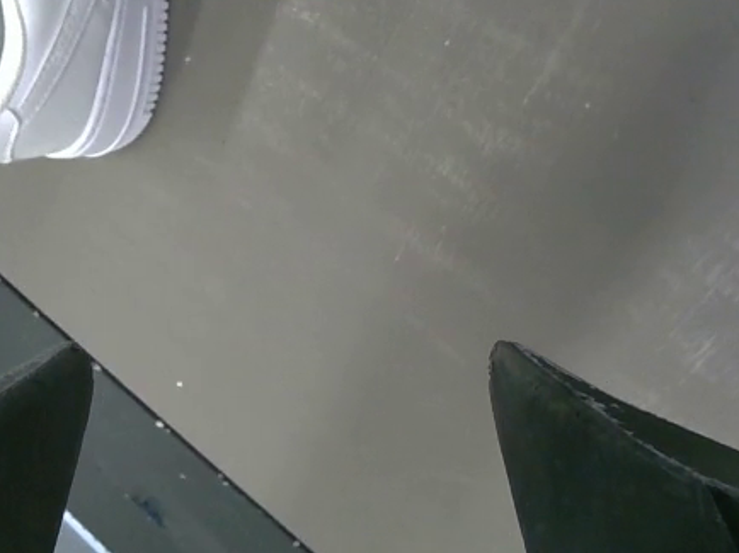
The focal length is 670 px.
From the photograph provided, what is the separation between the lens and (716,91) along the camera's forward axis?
0.759ft

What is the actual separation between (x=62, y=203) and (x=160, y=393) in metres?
0.125

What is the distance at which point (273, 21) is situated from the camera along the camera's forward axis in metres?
0.289

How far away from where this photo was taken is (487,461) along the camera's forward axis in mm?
301

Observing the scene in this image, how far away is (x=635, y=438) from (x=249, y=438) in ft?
0.936

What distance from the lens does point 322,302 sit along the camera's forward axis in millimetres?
315

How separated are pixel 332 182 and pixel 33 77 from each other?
0.131 metres

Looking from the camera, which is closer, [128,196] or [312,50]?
[312,50]

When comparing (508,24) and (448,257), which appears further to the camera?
(448,257)

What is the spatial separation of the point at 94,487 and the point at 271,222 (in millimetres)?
233

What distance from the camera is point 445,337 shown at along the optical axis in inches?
11.59

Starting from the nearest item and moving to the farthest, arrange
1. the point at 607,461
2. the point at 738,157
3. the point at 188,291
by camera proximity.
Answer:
the point at 607,461 < the point at 738,157 < the point at 188,291

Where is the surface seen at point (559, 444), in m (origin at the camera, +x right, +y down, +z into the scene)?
(0.031, 0.028, 0.115)

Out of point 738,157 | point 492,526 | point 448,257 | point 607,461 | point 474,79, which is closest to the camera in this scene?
point 607,461

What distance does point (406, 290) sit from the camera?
0.973 ft

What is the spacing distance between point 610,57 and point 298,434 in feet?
0.731

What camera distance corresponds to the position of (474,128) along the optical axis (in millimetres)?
266

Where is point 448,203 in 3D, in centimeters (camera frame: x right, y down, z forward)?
(3.2, -3.0, 27.8)

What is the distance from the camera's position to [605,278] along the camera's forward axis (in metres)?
0.261

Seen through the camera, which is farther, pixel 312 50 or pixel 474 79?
pixel 312 50

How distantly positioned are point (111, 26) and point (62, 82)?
0.033m

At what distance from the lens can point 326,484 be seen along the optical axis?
0.342 meters

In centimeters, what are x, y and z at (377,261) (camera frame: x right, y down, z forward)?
(0.3, -0.7, 29.9)
